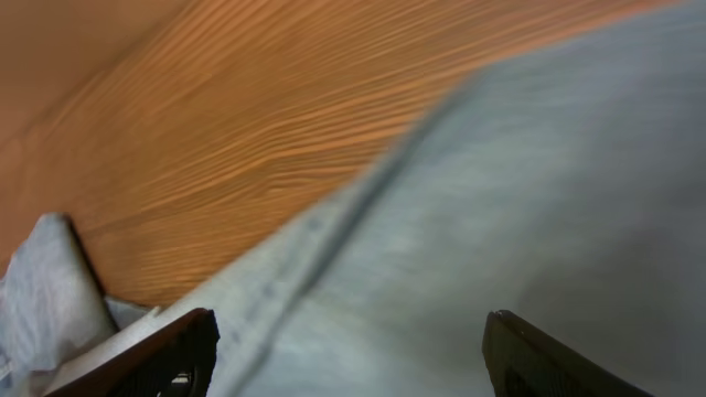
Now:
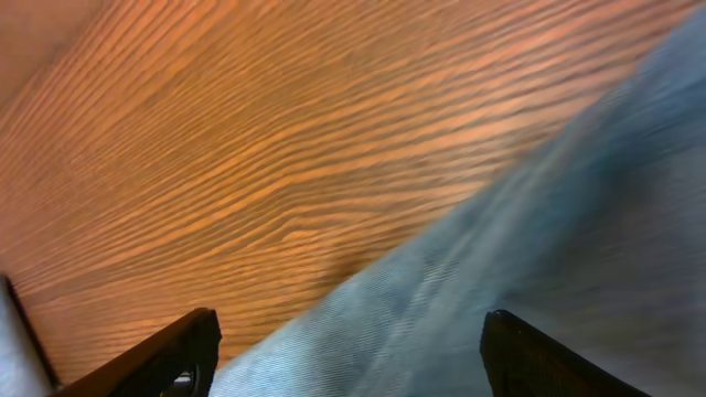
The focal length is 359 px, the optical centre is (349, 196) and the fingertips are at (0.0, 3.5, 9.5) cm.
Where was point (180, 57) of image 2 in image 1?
[211, 69]
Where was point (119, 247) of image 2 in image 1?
[156, 197]
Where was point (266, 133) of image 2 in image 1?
[262, 125]
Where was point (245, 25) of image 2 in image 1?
[256, 53]
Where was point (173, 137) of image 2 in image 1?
[201, 123]
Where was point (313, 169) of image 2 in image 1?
[287, 150]
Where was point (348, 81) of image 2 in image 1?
[316, 95]
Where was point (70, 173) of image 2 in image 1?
[125, 143]
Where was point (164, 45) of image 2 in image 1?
[201, 59]
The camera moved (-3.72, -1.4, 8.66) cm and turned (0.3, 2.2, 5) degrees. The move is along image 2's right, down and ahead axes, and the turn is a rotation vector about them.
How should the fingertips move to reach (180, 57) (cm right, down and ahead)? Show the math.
Match in image 1: (211, 69)
Lens distortion: small
Without the rotation = (211, 69) rotated by (-0.3, -2.2, -5) degrees = (185, 82)
Disparity in y = 82 - 57 = 25 px
Pixels from centre = 82 - 196 = -114 px
Depth = (focal length * move down - pixels from centre * move ahead) / disparity = (359 * (-1.4) - (-114) * 8.66) / 25 = (-502.6 - (-987.24)) / 25 = 484.64 / 25 = 19.4 cm
Right of the camera = (x - centre x) * depth / focal length = (180 - 349) * 19.4 / 359 = -9.1 cm
Down from the camera = (y - centre y) * depth / focal length = (57 - 196) * 19.4 / 359 = -7.5 cm
Offset = (right, down, depth) - fingertips = (-9.1, -7.5, 19.4) - (0.0, 3.5, 9.5) = (-9.1, -11.0, 9.9) cm
If I closed now, would that point be between the fingertips? no
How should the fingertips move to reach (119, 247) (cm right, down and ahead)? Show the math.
Match in image 1: (156, 197)
Lens distortion: small
Without the rotation = (156, 197) rotated by (-0.3, -2.2, -5) degrees = (139, 217)
Disparity in y = 217 - 247 = -30 px
Pixels from centre = 217 - 196 = 21 px
Depth = (focal length * move down - pixels from centre * move ahead) / disparity = (359 * (-1.4) - 21 * 8.66) / (-30) = (-502.6 - 181.86) / (-30) = -684.46 / (-30) = 22.8 cm
Right of the camera ≈ -14.8 cm
Down from the camera ≈ 3.3 cm
Offset = (right, down, depth) - fingertips = (-14.8, 3.3, 22.8) - (0.0, 3.5, 9.5) = (-14.8, -0.2, 13.3) cm
If I closed now, would that point be between the fingertips? no
